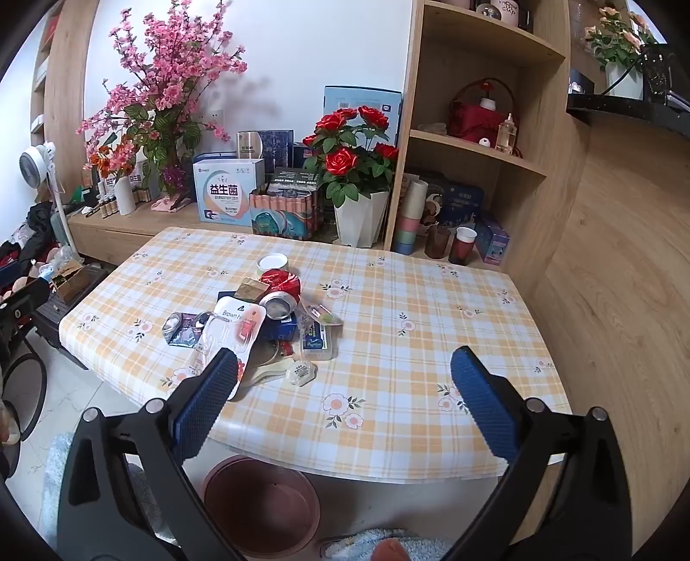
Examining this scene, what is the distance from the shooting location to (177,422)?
0.195ft

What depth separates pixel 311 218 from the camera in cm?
80.4

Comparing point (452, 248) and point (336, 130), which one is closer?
point (336, 130)

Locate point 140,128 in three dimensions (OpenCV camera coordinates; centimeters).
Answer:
(-85.7, -61.6, 72.7)

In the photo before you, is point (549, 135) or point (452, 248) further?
point (452, 248)

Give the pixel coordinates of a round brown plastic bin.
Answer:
[263, 505]

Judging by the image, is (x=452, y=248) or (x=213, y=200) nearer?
(x=452, y=248)

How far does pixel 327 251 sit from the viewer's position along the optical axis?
74.9 cm

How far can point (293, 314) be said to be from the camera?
47.2 centimetres

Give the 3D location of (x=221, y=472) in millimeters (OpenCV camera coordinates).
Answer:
(-279, 441, 428)

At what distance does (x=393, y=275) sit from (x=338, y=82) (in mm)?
765

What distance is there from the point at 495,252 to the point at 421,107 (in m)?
0.57

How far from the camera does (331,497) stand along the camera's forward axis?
591 millimetres

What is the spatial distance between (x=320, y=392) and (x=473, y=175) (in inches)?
36.70

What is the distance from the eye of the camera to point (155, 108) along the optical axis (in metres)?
0.75

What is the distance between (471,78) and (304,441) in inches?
44.54

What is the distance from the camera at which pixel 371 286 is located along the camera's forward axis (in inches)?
24.95

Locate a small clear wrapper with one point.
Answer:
(300,372)

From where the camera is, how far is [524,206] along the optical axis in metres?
0.68
